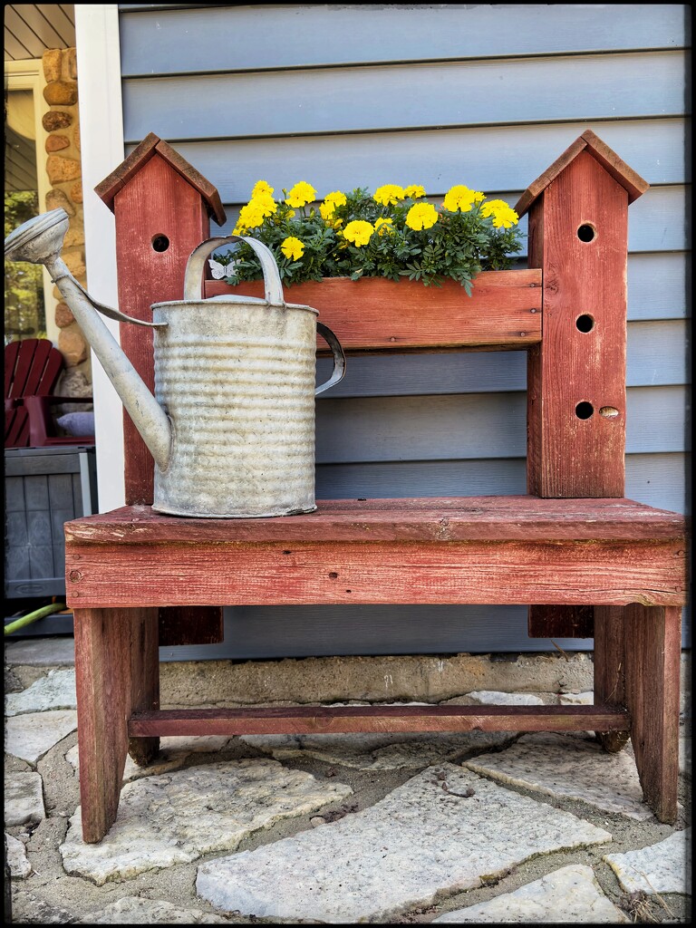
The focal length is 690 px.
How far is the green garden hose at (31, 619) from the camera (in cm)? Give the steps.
Edges: (3, 631), (64, 603)
True size ≈ 24.4 cm
Size in pixels = sqrt((64 - 3)^2 + (631 - 603)^2) = 67 px
Depth = focal length * true size / size in pixels = 690 * 24.4 / 67 = 251.3 cm
